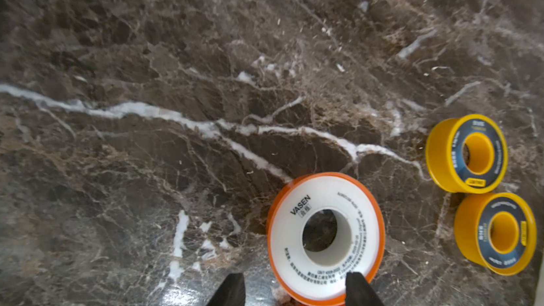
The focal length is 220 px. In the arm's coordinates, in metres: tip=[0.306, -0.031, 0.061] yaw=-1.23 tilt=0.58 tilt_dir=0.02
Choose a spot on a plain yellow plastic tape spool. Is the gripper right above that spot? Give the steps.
Plain yellow plastic tape spool: pixel (473, 131)
Spot straight below the gripper: (282, 256)
Gap right in the image ≈ 0.142 m
Gap up in the image ≈ 0.073 m
Image right, in the arm's axes = (cos(yaw), sin(yaw)) = (cos(-1.23), sin(-1.23)) = (0.334, -0.942)
Image up, in the arm's axes = (-sin(yaw), cos(yaw)) = (0.942, 0.334)
Move = gap right × image right + gap up × image up = 0.142 × (0.334, -0.942) + 0.073 × (0.942, 0.334) = (0.116, -0.109) m
Target = tip + move = (0.306, -0.031) + (0.116, -0.109) = (0.422, -0.140) m
Distance to move = √(0.116² + (-0.109)²) = 0.159 m
Lined up (within 0.02 m)? 0.159 ≥ 0.02, so no
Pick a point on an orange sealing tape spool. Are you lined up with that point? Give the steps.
Orange sealing tape spool: pixel (310, 274)
Spot straight below the gripper: (282, 256)
Gap right in the image ≈ 0.016 m
Gap up in the image ≈ -0.011 m
Image right, in the arm's axes = (cos(yaw), sin(yaw)) = (cos(-1.23), sin(-1.23)) = (0.334, -0.942)
Image up, in the arm's axes = (-sin(yaw), cos(yaw)) = (0.942, 0.334)
Move = gap right × image right + gap up × image up = 0.016 × (0.334, -0.942) + (-0.011) × (0.942, 0.334) = (-0.005, -0.019) m
Target = tip + move = (0.306, -0.031) + (-0.005, -0.019) = (0.301, -0.050) m
Distance to move = √((-0.005)² + (-0.019)²) = 0.01965 m
Lined up (within 0.02 m)? 0.01965 < 0.02, so yes
